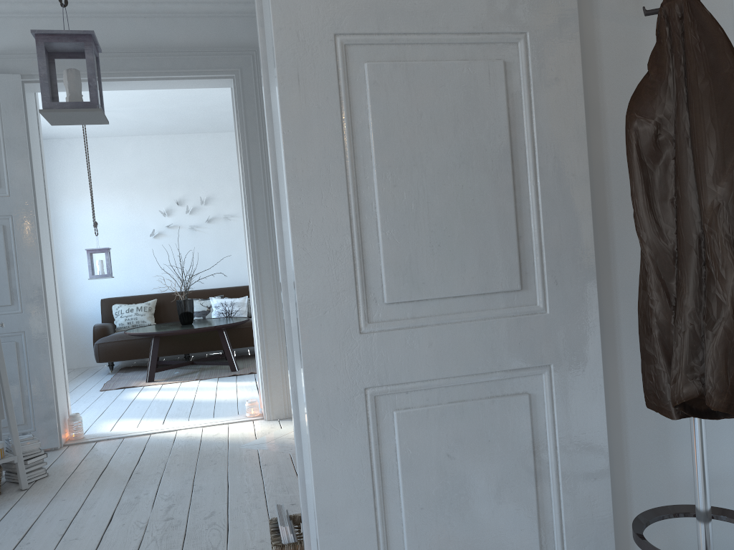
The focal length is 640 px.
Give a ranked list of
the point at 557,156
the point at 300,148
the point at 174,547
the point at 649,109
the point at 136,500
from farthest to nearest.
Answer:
1. the point at 136,500
2. the point at 174,547
3. the point at 557,156
4. the point at 300,148
5. the point at 649,109

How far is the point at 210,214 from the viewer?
810 cm

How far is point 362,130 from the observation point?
1296 mm

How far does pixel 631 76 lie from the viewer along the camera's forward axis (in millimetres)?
1509

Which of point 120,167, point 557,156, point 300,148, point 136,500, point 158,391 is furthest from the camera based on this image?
point 120,167

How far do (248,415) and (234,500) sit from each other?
1550 millimetres

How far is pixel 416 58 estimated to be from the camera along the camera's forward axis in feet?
4.32

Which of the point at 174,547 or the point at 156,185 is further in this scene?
the point at 156,185

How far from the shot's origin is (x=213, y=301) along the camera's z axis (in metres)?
7.66

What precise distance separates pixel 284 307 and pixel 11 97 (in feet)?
10.6

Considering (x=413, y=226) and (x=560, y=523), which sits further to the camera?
(x=560, y=523)

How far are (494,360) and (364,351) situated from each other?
0.29 m

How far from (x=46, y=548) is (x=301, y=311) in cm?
197

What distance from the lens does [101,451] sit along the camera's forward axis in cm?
389

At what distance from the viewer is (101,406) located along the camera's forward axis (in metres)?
5.30

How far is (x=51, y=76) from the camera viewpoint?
249 centimetres

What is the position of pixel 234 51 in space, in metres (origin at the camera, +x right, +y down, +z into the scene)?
(-0.88, -1.56, 4.21)

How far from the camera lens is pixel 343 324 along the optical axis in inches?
50.7

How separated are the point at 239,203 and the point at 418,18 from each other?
711 centimetres

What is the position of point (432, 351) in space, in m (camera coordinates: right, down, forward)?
(0.14, 0.14, 1.33)

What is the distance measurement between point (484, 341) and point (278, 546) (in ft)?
2.87

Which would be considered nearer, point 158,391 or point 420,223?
point 420,223

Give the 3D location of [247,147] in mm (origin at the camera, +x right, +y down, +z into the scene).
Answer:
(-796, -931, 4237)
